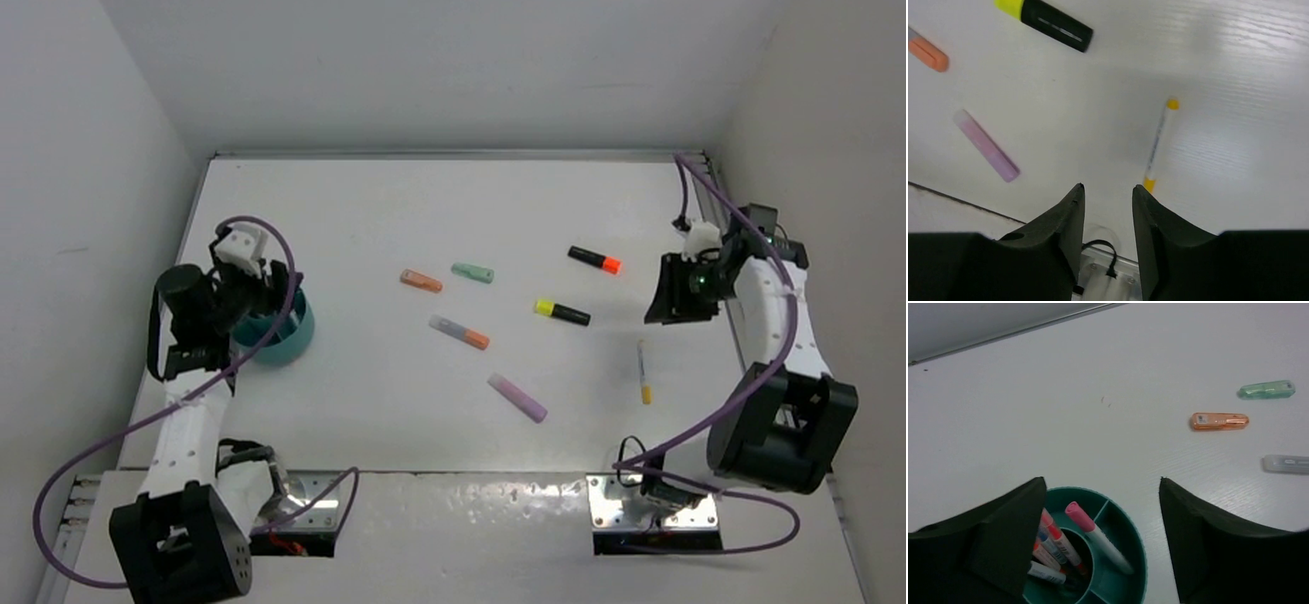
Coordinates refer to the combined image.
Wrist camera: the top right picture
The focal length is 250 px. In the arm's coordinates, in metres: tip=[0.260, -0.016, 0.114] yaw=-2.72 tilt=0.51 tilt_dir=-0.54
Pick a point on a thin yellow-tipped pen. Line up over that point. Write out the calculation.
Thin yellow-tipped pen: pixel (1158, 146)
Going straight down, the gripper lands at: (1147, 123)
Gap right in the image: about 0.014 m
Gap up in the image: about -0.024 m
Image right, in the arm's axes = (cos(yaw), sin(yaw)) = (cos(-2.72), sin(-2.72)) = (-0.912, -0.409)
Image up, in the arm's axes = (-sin(yaw), cos(yaw)) = (0.409, -0.912)
Move = gap right * image right + gap up * image up = 0.014 * (-0.912, -0.409) + (-0.024) * (0.409, -0.912) = (-0.023, 0.016) m
New position = tip + move = (0.260, -0.016) + (-0.023, 0.016) = (0.237, 0.000) m
Distance to move = sqrt((-0.023)^2 + 0.016^2) = 0.028 m
Lined up to begin with (within 0.02 m)? 0.028 >= 0.02, so no
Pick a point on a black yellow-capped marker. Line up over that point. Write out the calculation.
Black yellow-capped marker: pixel (1045, 22)
Going straight down, the gripper lands at: (1147, 123)
Gap right in the image: about -0.103 m
Gap up in the image: about 0.098 m
Image right, in the arm's axes = (cos(yaw), sin(yaw)) = (cos(-2.72), sin(-2.72)) = (-0.912, -0.409)
Image up, in the arm's axes = (-sin(yaw), cos(yaw)) = (0.409, -0.912)
Move = gap right * image right + gap up * image up = -0.103 * (-0.912, -0.409) + 0.098 * (0.409, -0.912) = (0.134, -0.047) m
New position = tip + move = (0.260, -0.016) + (0.134, -0.047) = (0.394, -0.063) m
Distance to move = sqrt(0.134^2 + (-0.047)^2) = 0.142 m
Lined up to begin with (within 0.02 m)? 0.142 >= 0.02, so no
